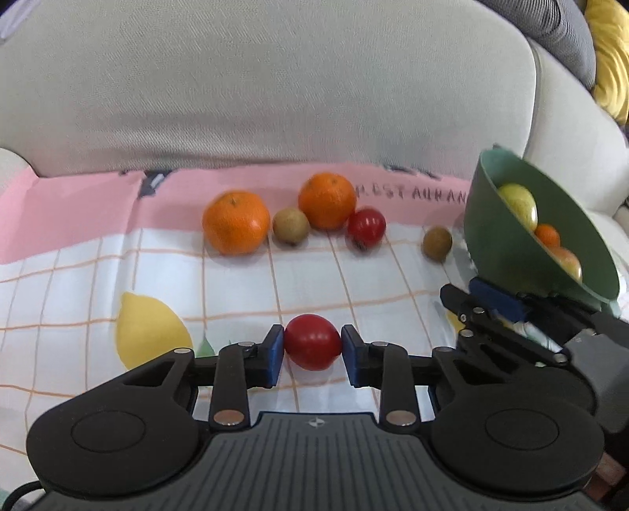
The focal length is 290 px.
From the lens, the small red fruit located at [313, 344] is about 13.3 cm away.
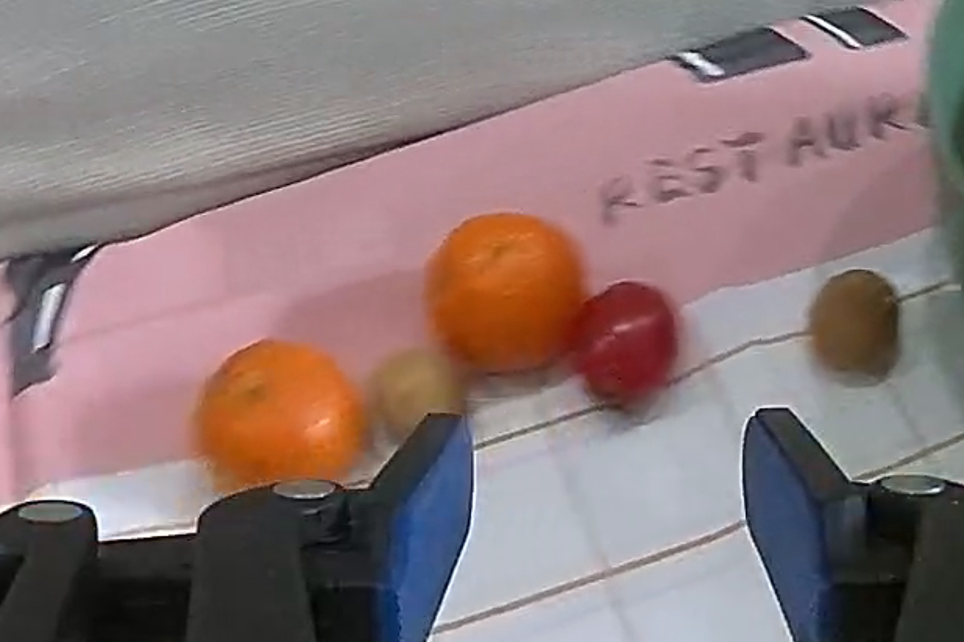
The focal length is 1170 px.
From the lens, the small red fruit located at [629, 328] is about 32.3 cm away.
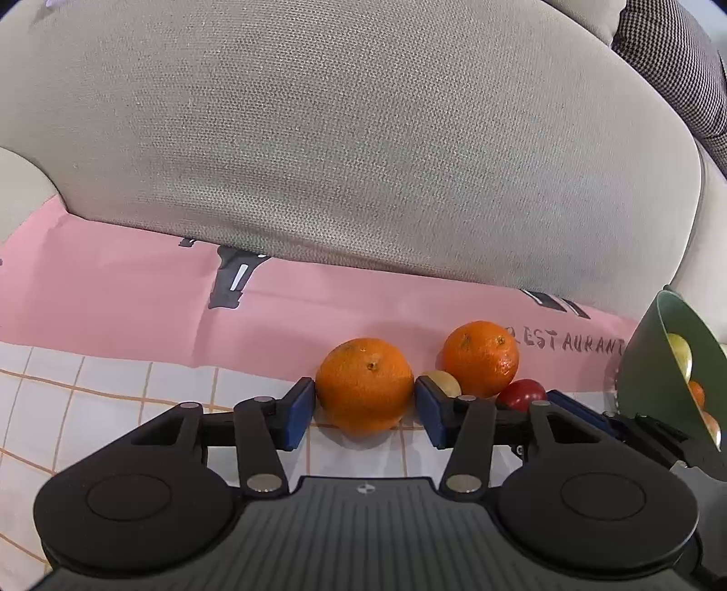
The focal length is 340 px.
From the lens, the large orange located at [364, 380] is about 14.5 cm away.
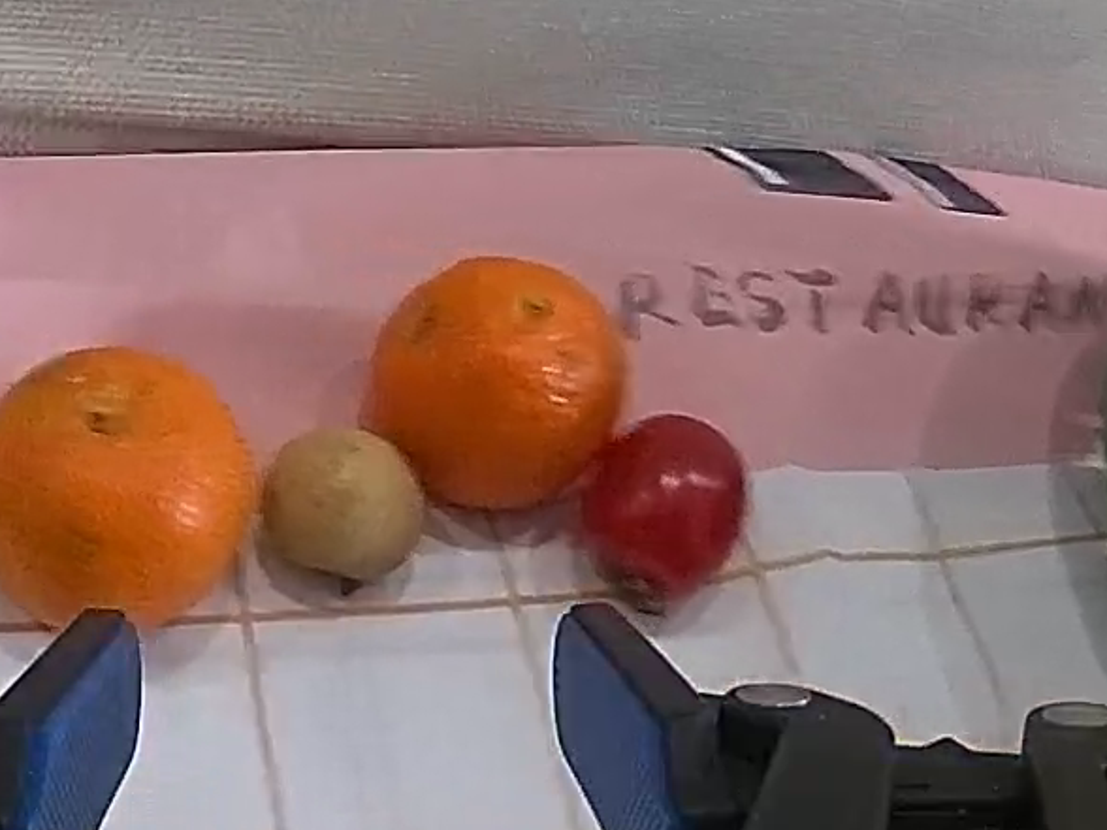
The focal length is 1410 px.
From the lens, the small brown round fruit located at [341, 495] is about 23.2 cm away.
